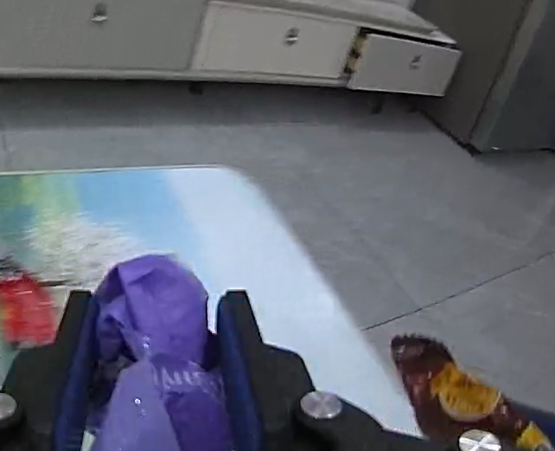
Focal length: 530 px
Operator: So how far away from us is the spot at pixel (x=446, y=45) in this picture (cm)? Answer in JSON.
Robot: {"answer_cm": 198.8}
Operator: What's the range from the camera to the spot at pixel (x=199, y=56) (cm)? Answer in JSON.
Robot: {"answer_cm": 147.7}
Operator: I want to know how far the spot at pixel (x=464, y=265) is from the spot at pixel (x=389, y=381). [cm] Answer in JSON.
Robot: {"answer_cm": 115.8}
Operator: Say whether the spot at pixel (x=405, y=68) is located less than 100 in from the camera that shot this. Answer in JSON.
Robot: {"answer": true}
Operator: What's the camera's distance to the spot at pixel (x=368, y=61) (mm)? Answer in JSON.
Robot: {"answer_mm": 1797}
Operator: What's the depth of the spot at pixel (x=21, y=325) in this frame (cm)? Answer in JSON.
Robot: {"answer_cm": 28.7}
